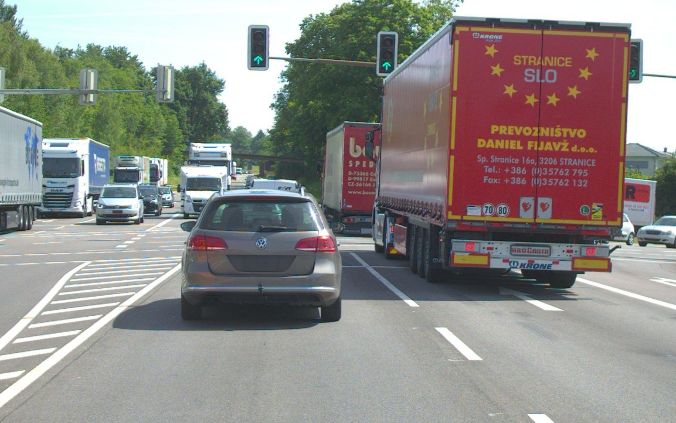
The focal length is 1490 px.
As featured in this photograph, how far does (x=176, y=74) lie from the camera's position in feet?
182

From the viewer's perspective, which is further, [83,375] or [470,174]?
[470,174]

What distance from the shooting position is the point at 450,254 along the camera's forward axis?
21378 millimetres

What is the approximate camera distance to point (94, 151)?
245 feet

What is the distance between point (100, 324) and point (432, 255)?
1052 centimetres

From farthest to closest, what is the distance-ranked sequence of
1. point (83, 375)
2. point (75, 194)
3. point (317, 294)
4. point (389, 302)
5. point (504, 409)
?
point (75, 194) → point (389, 302) → point (317, 294) → point (83, 375) → point (504, 409)

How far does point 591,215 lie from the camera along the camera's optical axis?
2116 centimetres

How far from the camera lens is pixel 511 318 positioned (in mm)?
17658

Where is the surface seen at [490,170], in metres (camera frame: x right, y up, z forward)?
(2.15, 0.57, 21.09)

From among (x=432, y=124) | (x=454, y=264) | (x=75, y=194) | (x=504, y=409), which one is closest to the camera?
(x=504, y=409)

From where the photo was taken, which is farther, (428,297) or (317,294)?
(428,297)

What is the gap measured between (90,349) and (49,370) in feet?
5.26

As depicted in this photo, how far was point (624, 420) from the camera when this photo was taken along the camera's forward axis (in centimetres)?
1004

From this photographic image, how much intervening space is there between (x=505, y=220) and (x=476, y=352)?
7.50 metres

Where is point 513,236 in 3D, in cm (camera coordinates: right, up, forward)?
(289, -40, 2458)

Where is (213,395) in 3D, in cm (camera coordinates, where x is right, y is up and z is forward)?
(-90, -132, 1076)

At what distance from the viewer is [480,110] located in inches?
829

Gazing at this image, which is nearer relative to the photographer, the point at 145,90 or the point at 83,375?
the point at 83,375

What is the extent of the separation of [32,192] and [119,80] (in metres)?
7.82

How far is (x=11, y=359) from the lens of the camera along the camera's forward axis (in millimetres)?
12957

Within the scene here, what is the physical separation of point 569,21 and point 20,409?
42.4 feet

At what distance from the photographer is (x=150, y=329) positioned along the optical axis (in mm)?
15648

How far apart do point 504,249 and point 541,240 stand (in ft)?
11.5
